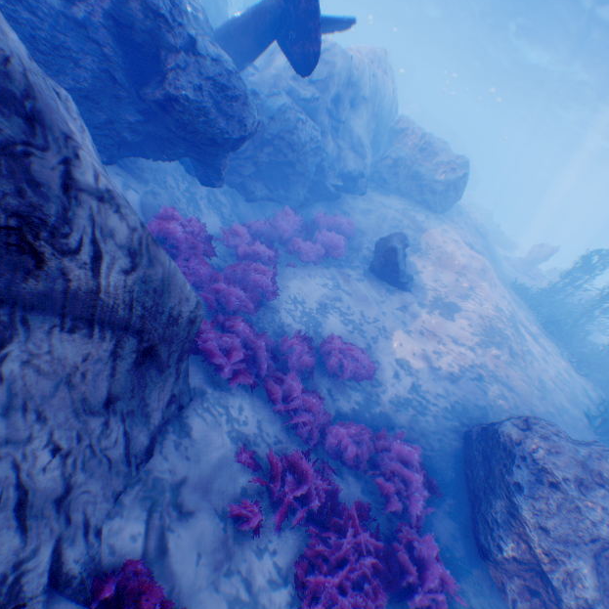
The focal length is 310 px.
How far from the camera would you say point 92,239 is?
262 cm

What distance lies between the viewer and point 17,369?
2.44 m

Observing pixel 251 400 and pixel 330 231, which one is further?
pixel 330 231

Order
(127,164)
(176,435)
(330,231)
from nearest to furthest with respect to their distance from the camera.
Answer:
1. (176,435)
2. (127,164)
3. (330,231)

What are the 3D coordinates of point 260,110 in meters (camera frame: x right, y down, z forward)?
(-1.47, -6.43, 10.46)

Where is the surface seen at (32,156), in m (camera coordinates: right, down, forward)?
(-1.98, -1.07, 2.28)

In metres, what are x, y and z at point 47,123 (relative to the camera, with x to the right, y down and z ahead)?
(-2.06, -1.45, 2.52)

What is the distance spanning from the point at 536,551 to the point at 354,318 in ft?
21.1

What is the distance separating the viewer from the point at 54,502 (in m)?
2.63

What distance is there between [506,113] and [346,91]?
51.0 m

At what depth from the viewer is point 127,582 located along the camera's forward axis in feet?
8.99

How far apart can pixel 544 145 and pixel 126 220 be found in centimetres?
6737

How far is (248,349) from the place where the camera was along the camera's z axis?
6.97m

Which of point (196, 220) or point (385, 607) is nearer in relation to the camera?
point (385, 607)

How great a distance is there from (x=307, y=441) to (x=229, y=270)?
15.5 feet

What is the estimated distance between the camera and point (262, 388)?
22.6ft

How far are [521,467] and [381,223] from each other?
10559mm

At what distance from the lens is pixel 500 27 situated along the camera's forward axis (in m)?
26.2

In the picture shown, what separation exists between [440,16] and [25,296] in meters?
45.2

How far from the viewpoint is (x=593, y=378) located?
1278cm

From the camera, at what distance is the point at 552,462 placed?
5.82 m

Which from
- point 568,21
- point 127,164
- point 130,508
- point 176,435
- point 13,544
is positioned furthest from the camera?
point 568,21

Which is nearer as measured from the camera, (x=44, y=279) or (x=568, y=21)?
(x=44, y=279)
